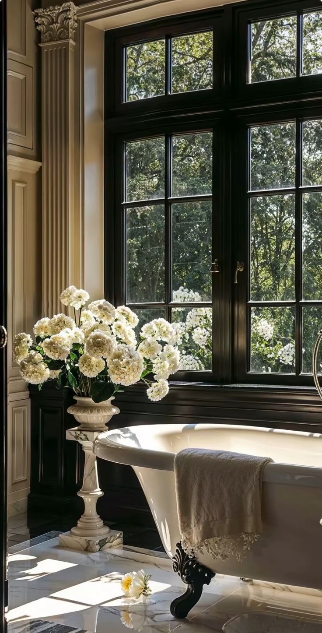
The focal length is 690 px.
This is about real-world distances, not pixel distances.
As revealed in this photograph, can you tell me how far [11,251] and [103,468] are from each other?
1359 mm

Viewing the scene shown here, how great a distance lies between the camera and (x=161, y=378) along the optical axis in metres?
3.26

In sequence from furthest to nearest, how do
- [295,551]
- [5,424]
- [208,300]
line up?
[208,300] > [295,551] > [5,424]

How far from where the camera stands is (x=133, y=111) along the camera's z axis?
4.04m

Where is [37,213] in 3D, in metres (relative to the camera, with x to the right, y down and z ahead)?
(-0.74, -0.62, 4.11)

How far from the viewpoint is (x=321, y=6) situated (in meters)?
3.47

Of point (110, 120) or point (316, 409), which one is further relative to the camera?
point (110, 120)

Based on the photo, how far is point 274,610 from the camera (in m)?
2.65

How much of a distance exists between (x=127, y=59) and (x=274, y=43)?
0.95 meters

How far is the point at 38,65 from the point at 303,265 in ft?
6.58

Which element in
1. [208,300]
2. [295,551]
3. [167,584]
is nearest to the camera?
[295,551]

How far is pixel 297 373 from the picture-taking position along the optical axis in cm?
351

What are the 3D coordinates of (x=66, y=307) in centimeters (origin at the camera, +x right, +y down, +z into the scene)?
(-55, -5, 397)

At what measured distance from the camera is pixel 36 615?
260cm

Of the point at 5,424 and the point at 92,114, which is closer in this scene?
the point at 5,424

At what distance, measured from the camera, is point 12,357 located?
13.0 ft

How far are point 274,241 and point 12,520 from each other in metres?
2.11

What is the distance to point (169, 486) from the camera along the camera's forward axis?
2.66 m

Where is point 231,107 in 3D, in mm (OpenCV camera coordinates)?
(380, -1132, 3703)

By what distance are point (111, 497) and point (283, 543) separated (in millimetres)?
1712

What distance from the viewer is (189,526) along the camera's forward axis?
2.49m

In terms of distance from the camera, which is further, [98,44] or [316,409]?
[98,44]

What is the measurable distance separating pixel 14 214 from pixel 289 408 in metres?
1.90
